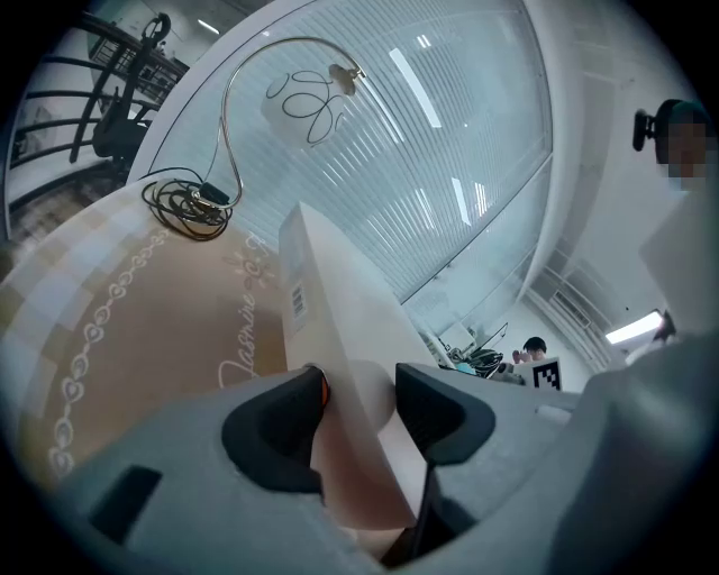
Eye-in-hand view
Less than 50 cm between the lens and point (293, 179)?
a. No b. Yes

b

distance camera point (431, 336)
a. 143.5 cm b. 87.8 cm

a

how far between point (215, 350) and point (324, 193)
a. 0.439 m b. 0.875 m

a

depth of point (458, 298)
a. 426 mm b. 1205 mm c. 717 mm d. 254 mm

b

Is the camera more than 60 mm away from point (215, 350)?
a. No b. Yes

b

